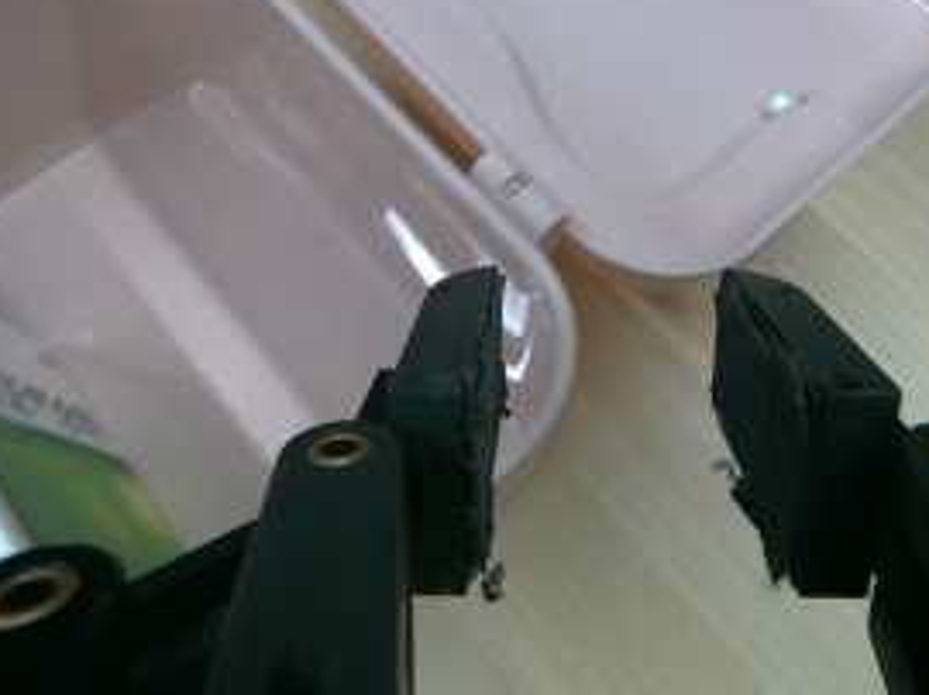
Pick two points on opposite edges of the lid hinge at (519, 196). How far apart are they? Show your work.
Real size ≈ 2.1 cm
Edges: (481, 158), (559, 236)
Apparent size = √((559 − 481)² + (236 − 158)²) = 110 px
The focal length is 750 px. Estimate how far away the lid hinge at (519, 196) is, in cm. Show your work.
Distance from the camera = focal length × real size / apparent size = 750 × 2.1 / 110 = 14.3 cm
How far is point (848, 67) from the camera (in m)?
0.20
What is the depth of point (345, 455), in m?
0.07
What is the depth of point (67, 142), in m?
0.27
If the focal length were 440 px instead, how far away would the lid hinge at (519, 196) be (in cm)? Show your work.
Distance from the camera = focal length × real size / apparent size = 440 × 2.1 / 110 = 8.4 cm
